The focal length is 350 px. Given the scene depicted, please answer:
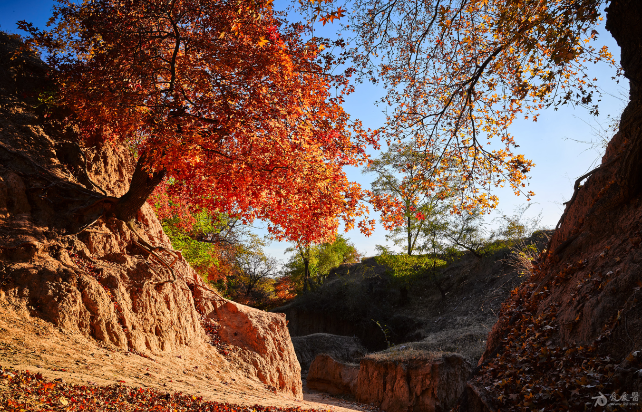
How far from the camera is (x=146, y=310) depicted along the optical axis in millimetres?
8266

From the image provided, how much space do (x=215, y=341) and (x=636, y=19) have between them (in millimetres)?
11255

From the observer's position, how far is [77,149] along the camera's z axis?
32.6 ft

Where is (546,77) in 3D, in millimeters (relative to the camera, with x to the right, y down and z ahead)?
(3857, -2203, 6012)

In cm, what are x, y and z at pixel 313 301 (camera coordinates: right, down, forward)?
(-66, 796, 2944)

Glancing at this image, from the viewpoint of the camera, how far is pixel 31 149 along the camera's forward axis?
891cm

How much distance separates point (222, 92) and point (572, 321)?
25.5 ft

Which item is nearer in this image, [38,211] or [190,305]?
[38,211]

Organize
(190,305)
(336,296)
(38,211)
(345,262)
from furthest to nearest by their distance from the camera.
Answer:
1. (345,262)
2. (336,296)
3. (190,305)
4. (38,211)

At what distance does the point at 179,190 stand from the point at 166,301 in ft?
11.3

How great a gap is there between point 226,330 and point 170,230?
1045 centimetres

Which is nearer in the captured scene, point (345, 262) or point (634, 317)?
point (634, 317)

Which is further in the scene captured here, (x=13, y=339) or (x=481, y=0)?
(x=481, y=0)

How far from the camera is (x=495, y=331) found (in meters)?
7.17

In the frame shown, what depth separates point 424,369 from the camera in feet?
43.1

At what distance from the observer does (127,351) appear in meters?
7.23

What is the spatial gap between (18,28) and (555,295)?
12254 millimetres

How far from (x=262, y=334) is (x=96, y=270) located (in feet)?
16.5

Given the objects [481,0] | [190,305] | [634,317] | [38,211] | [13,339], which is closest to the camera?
[634,317]

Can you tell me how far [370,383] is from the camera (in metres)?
14.9

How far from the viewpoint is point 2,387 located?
162 inches

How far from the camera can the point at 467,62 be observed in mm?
8594

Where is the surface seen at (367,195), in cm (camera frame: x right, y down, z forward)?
(124, -28, 932)
